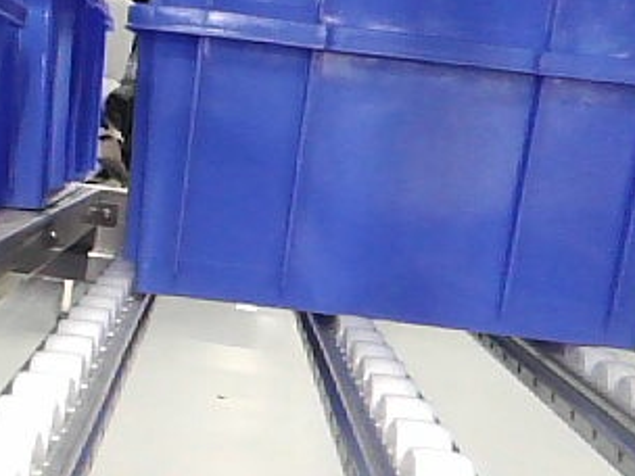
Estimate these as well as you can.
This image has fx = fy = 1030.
Measured from the camera, the farther of the surface at <74, 159> and the tall blue bin at <433, 165> is the surface at <74, 159>.
Measured from the camera, the farther of the surface at <95, 42> and the surface at <149, 236> is the surface at <95, 42>.
Measured from the camera, the farther of the surface at <15, 67> and the surface at <588, 381> is the surface at <15, 67>.
Measured from the camera, the farther of the surface at <76, 132> and the surface at <228, 259> is the surface at <76, 132>.
The vector from the tall blue bin at <433, 165> to the surface at <149, 236> has a length of 7.0 inches.
Measured point to point, the surface at <76, 132> and the surface at <15, 67> are 8.2 inches apart.
